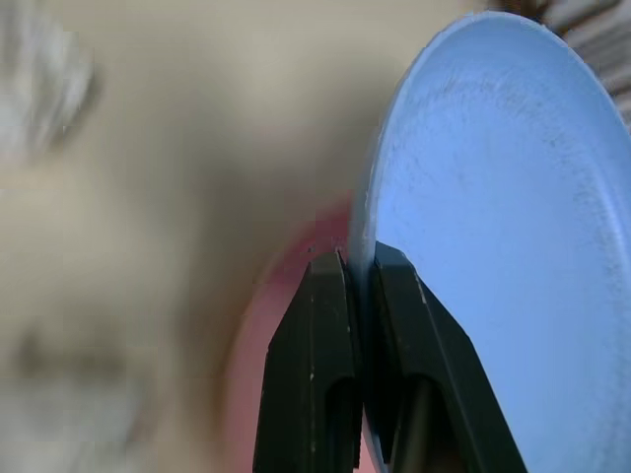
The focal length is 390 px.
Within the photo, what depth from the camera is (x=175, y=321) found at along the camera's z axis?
149mm

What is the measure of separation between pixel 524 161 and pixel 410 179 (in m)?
0.075

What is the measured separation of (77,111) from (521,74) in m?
0.174

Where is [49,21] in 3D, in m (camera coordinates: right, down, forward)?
(-0.095, -0.078, 0.140)

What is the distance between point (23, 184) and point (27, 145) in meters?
0.014

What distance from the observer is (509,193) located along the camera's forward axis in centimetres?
16.5

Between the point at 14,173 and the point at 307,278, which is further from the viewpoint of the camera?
the point at 14,173

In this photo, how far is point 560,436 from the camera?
0.160 m

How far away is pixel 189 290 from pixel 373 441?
0.104 m

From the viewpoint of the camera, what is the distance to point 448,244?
0.449 ft

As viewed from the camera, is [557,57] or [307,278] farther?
[557,57]

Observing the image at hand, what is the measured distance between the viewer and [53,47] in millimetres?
139

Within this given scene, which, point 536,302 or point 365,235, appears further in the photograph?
point 536,302

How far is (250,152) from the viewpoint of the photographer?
189 millimetres

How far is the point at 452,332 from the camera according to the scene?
6.7cm

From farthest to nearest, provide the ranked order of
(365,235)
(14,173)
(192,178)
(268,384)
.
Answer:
(192,178) → (14,173) → (365,235) → (268,384)

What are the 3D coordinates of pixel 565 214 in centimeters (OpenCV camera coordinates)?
(12.3, -1.0, 18.6)

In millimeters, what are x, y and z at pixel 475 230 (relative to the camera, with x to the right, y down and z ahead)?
(63, -2, 148)

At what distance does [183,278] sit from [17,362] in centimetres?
5.9

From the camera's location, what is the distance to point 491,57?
5.76 inches

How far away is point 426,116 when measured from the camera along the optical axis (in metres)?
0.136

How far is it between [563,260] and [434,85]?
11.0cm

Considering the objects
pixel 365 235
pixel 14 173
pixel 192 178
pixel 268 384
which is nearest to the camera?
pixel 268 384
